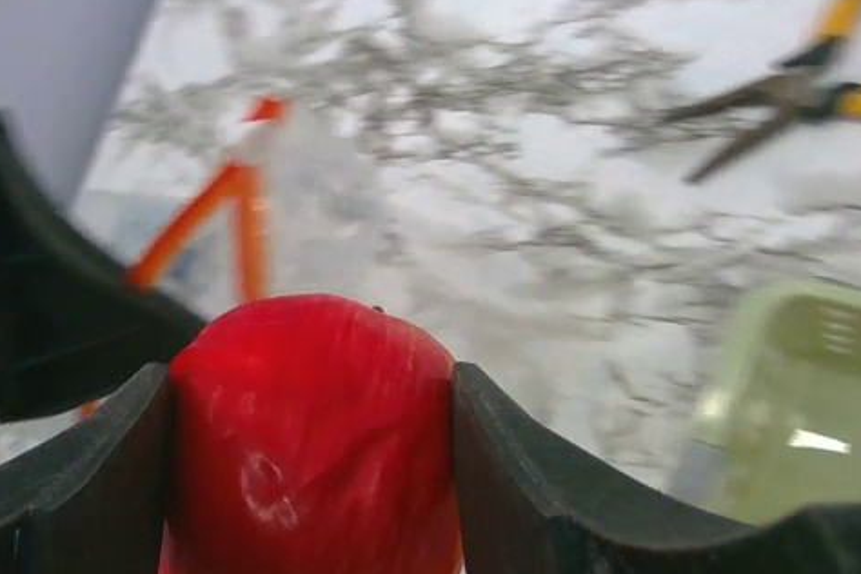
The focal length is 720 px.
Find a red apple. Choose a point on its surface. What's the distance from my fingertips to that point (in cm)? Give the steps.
Where the fingertips would meet: at (319, 381), depth ≈ 14.9 cm
Red apple: at (313, 545), depth ≈ 11.6 cm
Ahead = object depth - fingertip depth = 11.6 - 14.9 = -3.3 cm
Right of the fingertips ≈ 0.0 cm
Down from the fingertips ≈ 2.2 cm
Distance = √(ahead² + right² + down²) = √((-3.3)² + 0.0² + 2.2²) = 4.0 cm
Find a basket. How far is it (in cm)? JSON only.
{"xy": [809, 415], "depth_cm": 30.3}
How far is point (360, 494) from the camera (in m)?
0.119
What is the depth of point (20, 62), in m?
0.666
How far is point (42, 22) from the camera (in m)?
0.673
